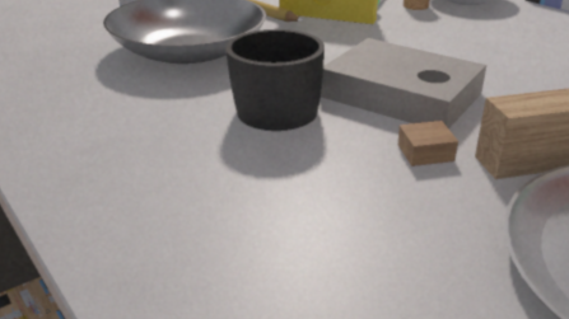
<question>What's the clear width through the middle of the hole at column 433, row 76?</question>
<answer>3.2 centimetres</answer>
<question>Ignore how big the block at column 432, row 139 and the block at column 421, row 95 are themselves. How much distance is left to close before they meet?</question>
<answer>1.6 centimetres</answer>
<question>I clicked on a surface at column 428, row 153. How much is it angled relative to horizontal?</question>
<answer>90 degrees</answer>
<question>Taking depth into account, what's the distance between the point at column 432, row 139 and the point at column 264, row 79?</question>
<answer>15.0 centimetres</answer>
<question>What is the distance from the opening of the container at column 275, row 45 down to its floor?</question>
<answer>6.4 centimetres</answer>
